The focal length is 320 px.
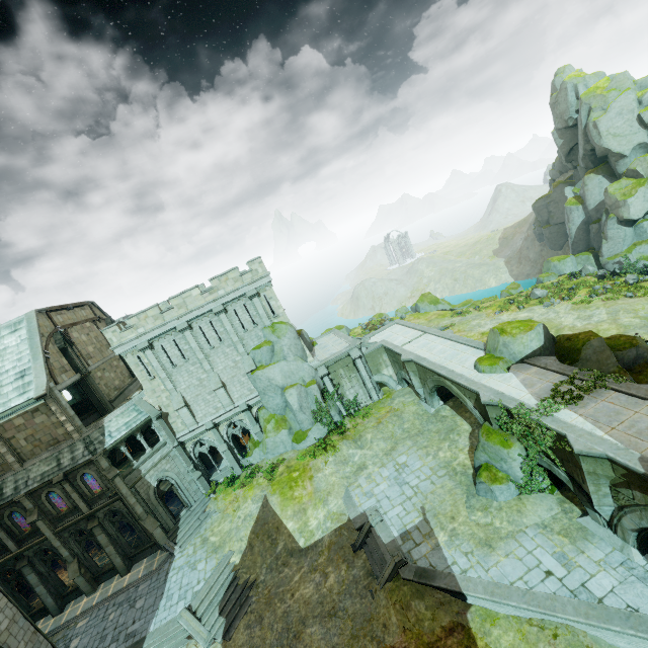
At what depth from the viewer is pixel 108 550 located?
23891 mm

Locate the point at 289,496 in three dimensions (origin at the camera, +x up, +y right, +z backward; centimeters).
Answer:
(-1269, -257, -2381)

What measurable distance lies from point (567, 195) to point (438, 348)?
2016 inches

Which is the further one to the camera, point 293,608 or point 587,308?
point 587,308

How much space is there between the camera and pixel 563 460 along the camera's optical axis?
14570 mm

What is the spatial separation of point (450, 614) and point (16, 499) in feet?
91.6

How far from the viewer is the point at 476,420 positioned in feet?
76.8

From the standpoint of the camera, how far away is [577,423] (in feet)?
45.4

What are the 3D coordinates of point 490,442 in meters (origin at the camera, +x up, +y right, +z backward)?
(-6.45, 9.04, -17.58)

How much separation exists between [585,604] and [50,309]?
38378 mm

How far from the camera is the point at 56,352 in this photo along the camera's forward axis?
84.9 ft

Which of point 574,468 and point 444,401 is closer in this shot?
point 574,468

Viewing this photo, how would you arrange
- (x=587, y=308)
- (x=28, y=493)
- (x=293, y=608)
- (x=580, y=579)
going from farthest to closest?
(x=587, y=308) → (x=28, y=493) → (x=293, y=608) → (x=580, y=579)

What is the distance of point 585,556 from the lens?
13.6 metres

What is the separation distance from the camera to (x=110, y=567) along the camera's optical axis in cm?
2441

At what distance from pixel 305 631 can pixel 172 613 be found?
9135 mm

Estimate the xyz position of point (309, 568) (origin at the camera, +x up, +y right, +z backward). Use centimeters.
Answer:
(-1485, -89, -1967)

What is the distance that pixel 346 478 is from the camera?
78.0ft

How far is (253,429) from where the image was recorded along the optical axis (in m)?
29.1

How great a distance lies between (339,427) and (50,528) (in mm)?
22386

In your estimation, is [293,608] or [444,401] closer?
[293,608]

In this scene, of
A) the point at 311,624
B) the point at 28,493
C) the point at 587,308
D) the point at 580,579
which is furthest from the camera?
the point at 587,308

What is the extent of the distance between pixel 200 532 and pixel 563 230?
7076cm
